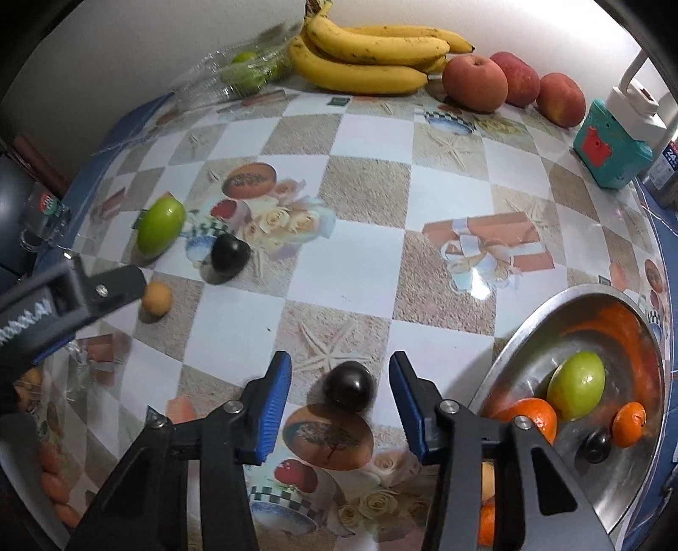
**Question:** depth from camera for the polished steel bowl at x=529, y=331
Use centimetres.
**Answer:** 10.7

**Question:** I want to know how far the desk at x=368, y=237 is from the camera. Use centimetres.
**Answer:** 17.0

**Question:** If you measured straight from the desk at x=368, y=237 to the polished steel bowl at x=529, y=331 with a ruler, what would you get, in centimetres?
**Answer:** 11.6

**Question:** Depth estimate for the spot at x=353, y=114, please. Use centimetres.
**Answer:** 21.2

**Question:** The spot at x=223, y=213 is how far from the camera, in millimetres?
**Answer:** 195

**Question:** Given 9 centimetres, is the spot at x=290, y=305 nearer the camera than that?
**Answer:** Nope

